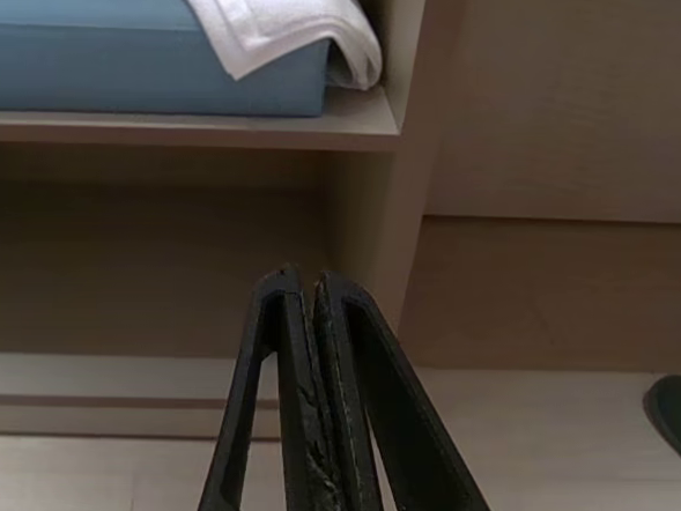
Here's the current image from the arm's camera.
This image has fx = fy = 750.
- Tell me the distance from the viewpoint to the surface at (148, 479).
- It's about 86.3 centimetres away.
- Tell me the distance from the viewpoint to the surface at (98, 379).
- It's about 88.2 centimetres away.
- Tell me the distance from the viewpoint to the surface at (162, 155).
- It's about 122.8 centimetres away.
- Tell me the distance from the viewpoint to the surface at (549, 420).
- It's about 102.4 centimetres away.
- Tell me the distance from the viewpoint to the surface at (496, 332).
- It's about 115.1 centimetres away.
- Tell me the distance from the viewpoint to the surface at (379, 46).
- It's about 74.3 centimetres away.
